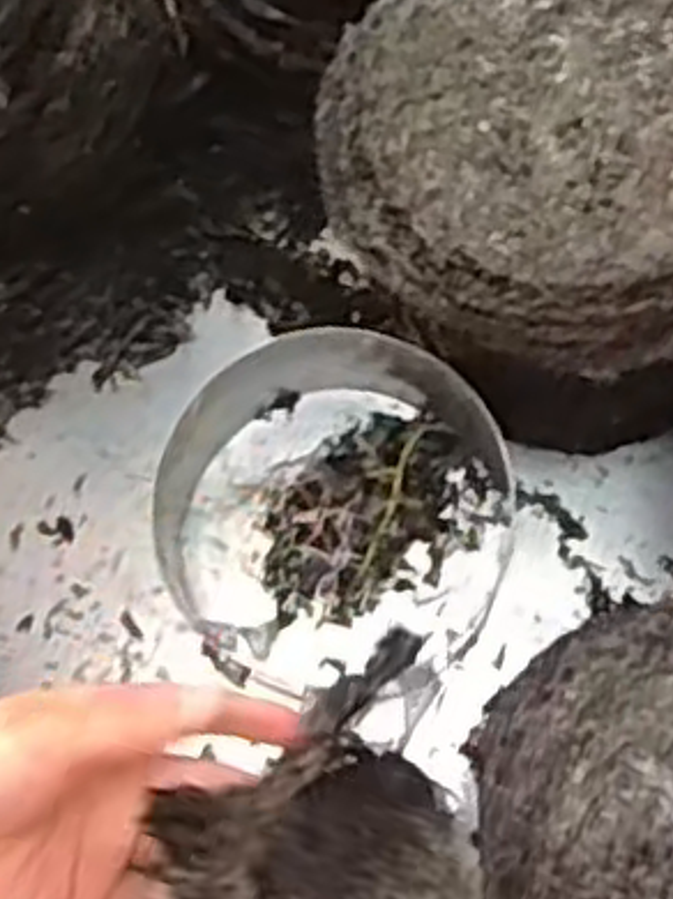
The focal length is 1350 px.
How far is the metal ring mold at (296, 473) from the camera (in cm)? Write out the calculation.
Endpoints: (404, 341), (258, 692)
Physical size ≈ 20.1 cm
Apparent size = √((404 - 258)² + (692 - 341)²) = 380 px
Depth = focal length · physical size / apparent size = 1350 · 20.1 / 380 = 71.4 cm
